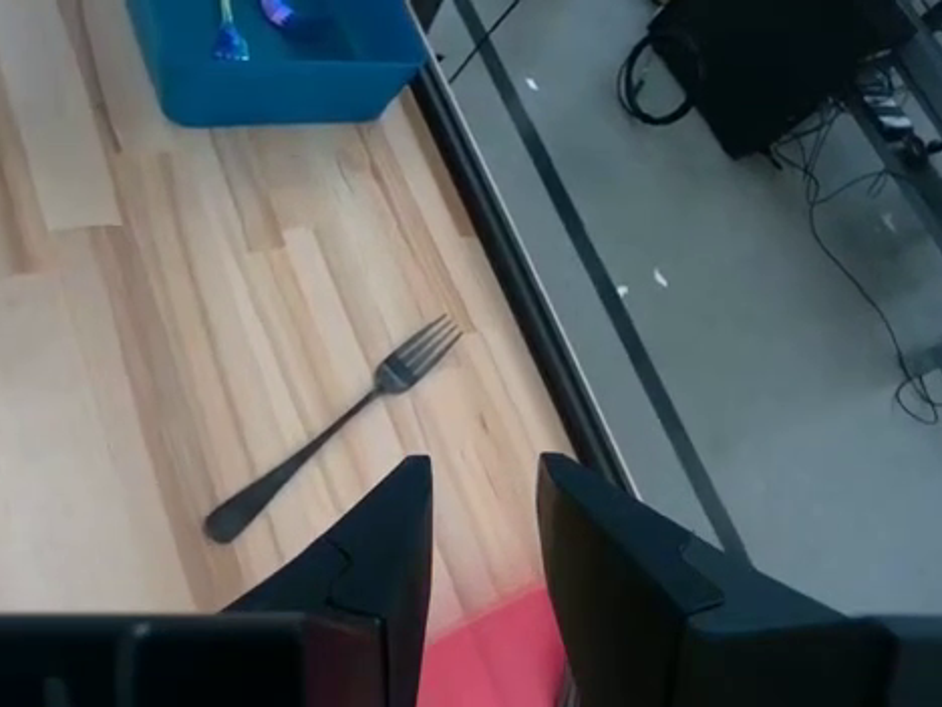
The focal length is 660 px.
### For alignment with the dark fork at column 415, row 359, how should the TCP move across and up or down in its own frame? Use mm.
Left by 21 millimeters / down by 97 millimeters

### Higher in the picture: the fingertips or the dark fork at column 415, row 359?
The dark fork at column 415, row 359

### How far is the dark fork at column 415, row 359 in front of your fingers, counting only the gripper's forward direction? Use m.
0.325 meters

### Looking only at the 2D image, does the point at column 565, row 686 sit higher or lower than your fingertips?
Lower

